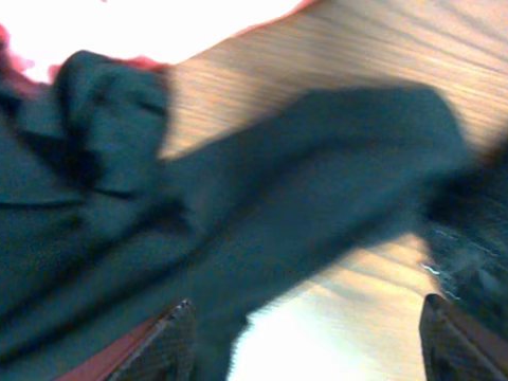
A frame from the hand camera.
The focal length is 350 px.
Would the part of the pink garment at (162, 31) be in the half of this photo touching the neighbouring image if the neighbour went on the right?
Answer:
no
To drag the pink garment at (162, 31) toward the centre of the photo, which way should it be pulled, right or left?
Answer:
right
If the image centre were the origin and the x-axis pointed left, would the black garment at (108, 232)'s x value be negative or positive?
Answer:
positive
